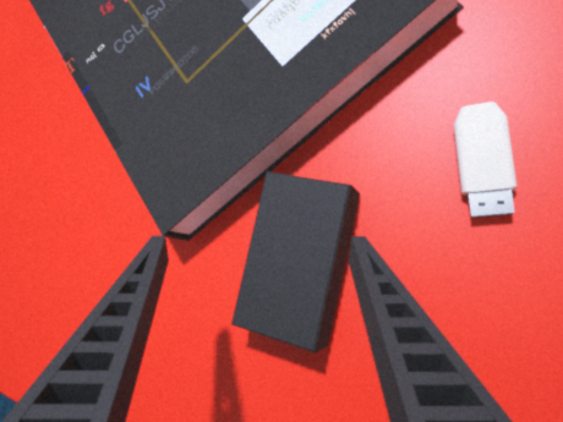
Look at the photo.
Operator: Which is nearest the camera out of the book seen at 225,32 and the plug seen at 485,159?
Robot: Pretty sure it's the plug.
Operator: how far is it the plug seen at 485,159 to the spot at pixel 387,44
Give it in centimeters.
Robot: I'd say 5.9 centimeters.
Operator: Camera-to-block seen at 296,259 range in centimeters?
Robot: It's roughly 17.3 centimeters from the lens.
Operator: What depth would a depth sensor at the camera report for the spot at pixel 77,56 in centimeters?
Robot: Approximately 23.0 centimeters.
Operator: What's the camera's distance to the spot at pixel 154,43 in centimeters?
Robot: Close to 21.2 centimeters.
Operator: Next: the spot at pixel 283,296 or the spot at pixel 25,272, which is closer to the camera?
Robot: That's the spot at pixel 283,296.
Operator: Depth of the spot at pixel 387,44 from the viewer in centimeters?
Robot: Close to 17.7 centimeters.
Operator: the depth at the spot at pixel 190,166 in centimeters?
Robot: It's about 19.4 centimeters away.
